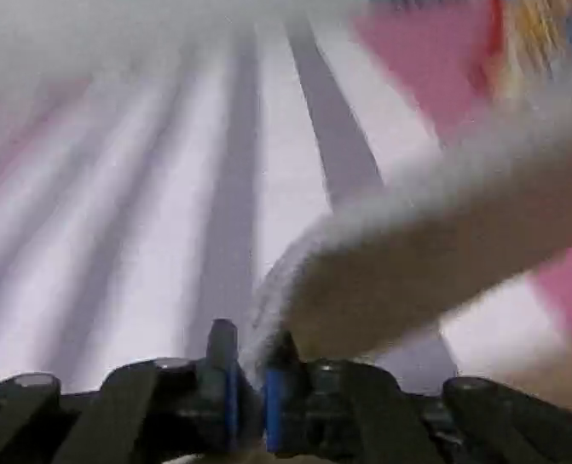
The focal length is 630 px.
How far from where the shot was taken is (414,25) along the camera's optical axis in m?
1.03

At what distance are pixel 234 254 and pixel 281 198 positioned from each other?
0.274 feet

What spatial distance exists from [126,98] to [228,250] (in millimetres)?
591

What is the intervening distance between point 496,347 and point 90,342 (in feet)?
0.82

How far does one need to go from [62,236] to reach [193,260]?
15.9 cm

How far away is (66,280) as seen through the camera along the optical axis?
46.9 centimetres

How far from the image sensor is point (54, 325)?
41.6 centimetres

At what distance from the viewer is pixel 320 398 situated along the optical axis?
0.331 feet

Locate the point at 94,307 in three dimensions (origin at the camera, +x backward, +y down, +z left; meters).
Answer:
(-0.429, 0.055, 0.134)

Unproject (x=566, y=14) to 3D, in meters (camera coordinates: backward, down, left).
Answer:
(-0.561, -0.213, -0.283)

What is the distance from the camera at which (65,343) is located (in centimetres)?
39.6

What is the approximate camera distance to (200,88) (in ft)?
3.02

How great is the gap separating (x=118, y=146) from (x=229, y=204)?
0.28m

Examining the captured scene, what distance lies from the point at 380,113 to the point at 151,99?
0.42m

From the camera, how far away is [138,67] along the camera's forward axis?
1172 millimetres

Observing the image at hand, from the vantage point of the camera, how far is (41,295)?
0.46m

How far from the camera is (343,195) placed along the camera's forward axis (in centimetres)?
50.5

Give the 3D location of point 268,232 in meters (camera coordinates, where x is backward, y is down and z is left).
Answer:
(-0.477, 0.000, 0.013)
